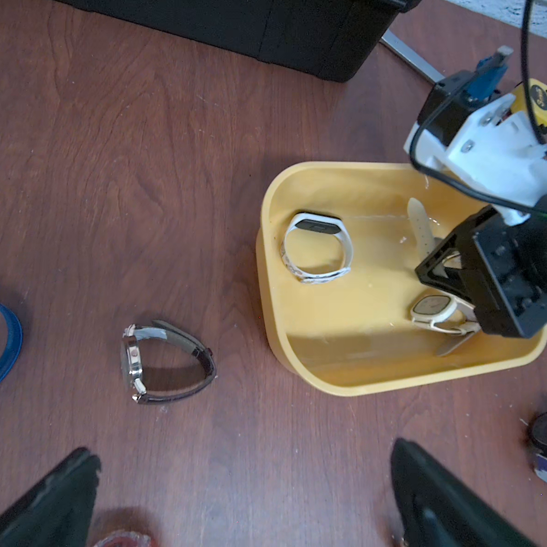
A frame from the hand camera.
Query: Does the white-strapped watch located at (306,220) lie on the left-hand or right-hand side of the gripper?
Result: Right.
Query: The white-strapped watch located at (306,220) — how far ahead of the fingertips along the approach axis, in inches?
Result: 8.4 inches.
